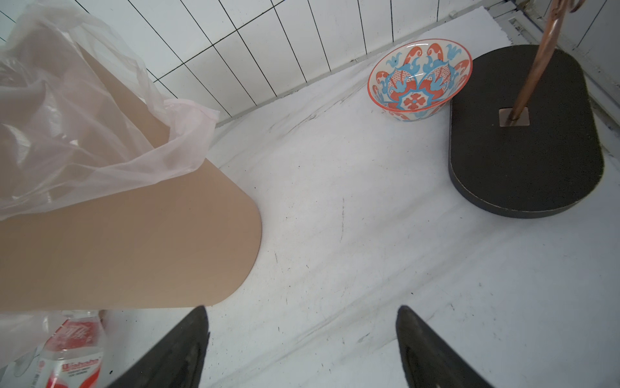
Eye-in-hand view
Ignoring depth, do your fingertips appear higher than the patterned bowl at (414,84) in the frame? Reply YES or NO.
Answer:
NO
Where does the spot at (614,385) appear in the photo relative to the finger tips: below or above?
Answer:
below
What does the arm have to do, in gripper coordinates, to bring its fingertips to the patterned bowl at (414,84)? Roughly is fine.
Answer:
17 centimeters right / 8 centimeters up / 32 centimeters forward
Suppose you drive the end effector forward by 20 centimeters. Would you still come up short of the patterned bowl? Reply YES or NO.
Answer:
YES
